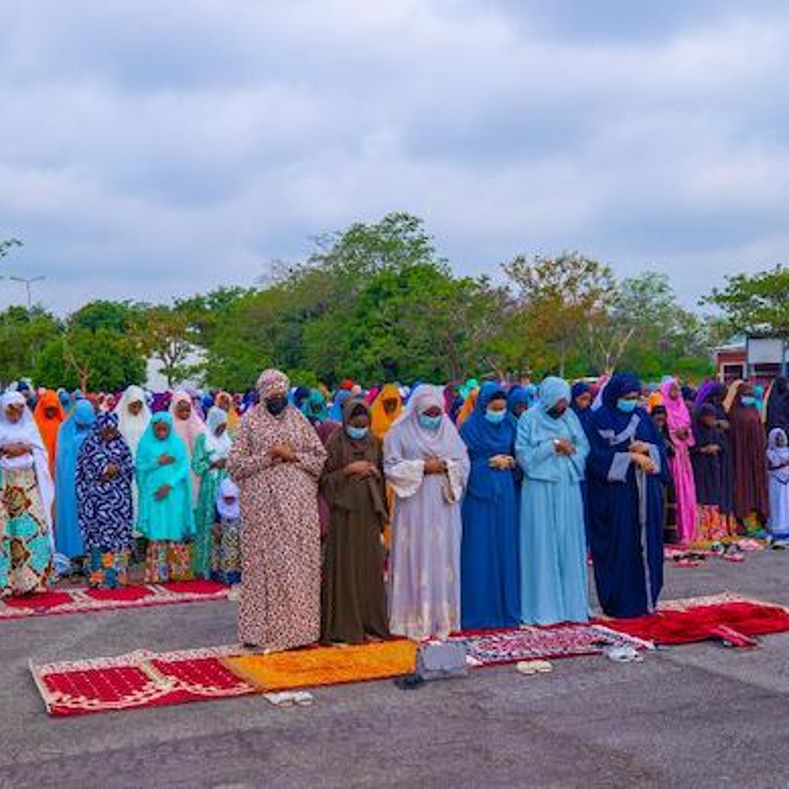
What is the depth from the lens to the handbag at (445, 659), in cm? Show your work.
Opposite edges: (415, 659), (469, 659)
Actual span parallel to the image plane: about 30.7 cm
Apparent span = 469 - 415 = 54 px
Focal length: about 1070 px
Distance = focal length * actual span / apparent span = 1070 * 30.7 / 54 = 608.3 cm
